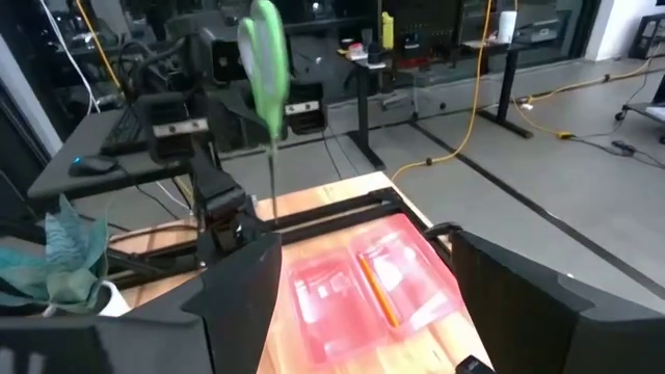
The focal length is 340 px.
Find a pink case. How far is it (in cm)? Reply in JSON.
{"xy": [414, 276], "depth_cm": 59.7}
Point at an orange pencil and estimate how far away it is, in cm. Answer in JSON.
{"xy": [375, 285], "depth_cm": 58.5}
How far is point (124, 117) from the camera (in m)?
1.149
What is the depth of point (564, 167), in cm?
252.4
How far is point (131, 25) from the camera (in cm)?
315.1
